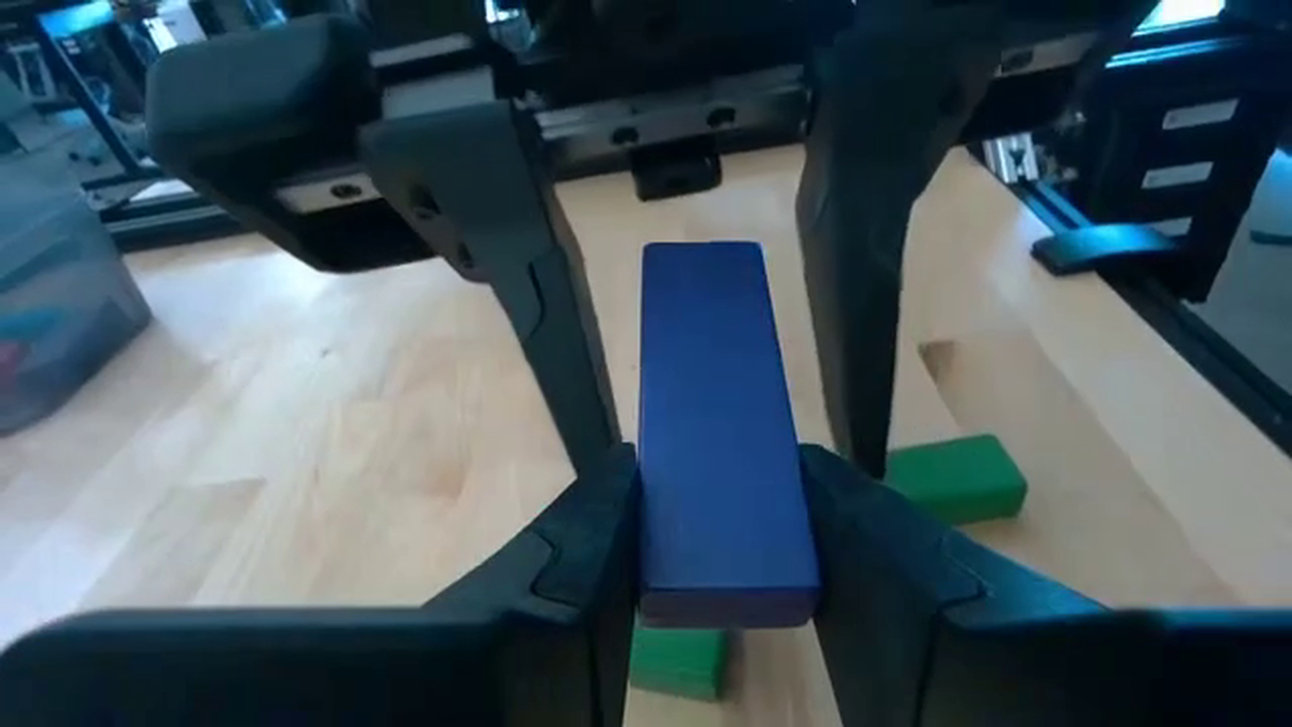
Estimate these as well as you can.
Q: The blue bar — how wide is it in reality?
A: ~24 mm
